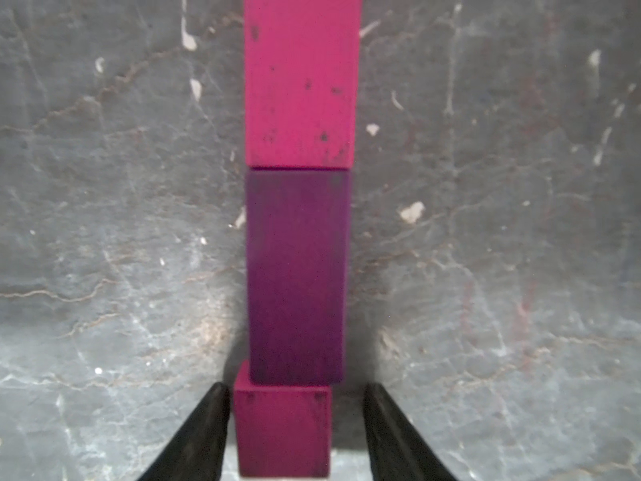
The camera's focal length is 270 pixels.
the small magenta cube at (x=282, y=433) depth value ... 8 cm.
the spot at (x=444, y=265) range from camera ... 9 cm.
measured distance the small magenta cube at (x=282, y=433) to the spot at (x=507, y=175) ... 10 cm.
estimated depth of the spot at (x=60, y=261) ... 9 cm.
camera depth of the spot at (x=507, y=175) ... 9 cm.
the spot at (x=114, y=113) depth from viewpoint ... 8 cm.
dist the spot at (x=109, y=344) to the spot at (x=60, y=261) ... 3 cm.
